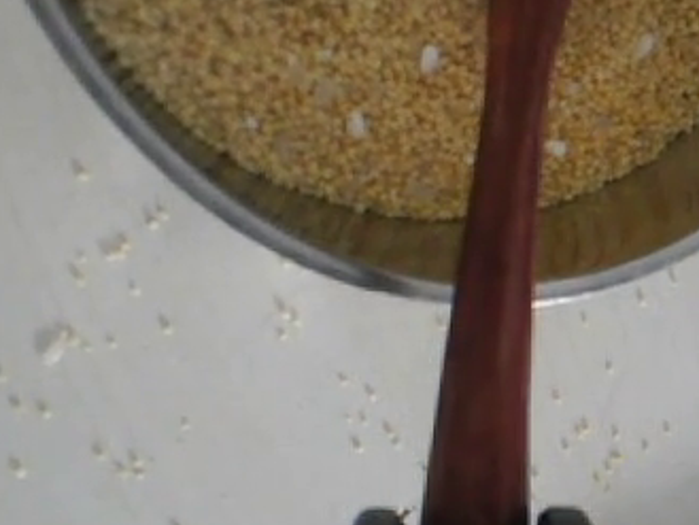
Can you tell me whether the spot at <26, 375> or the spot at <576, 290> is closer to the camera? the spot at <576, 290>
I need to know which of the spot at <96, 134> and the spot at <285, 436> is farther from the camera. the spot at <285, 436>
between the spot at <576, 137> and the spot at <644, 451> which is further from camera the spot at <644, 451>
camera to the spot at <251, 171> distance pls approx. 14.3 cm
